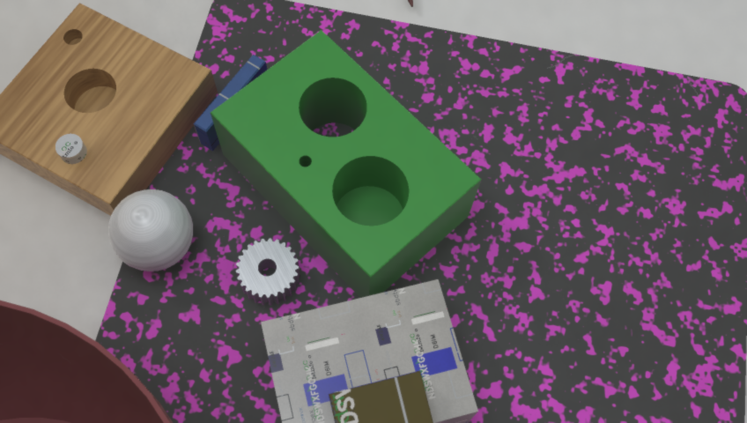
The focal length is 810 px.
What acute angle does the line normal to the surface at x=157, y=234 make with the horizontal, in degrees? 55
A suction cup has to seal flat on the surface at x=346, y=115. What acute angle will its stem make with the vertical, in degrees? 90
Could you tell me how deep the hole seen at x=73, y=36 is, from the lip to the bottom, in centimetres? 0.9
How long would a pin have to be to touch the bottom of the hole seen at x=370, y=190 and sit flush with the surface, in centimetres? 3.7
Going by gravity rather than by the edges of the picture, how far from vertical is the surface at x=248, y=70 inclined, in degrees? 89
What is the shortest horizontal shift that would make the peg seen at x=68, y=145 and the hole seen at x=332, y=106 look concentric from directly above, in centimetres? 14.1
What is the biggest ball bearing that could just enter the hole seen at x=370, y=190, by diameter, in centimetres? 3.9
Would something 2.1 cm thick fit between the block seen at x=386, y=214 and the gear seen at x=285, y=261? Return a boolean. false
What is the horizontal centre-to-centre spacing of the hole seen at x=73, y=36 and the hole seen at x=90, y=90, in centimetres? 3.8
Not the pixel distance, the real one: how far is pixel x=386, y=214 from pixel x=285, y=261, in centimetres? 6.0
